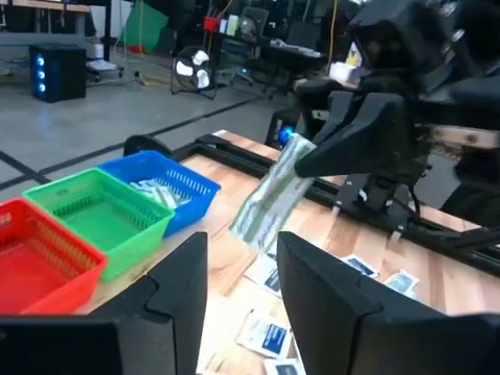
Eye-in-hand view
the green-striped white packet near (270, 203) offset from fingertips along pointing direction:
0.13 m
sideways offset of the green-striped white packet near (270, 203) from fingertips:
right by 0.03 m
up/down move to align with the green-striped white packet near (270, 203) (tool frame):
down by 0.04 m
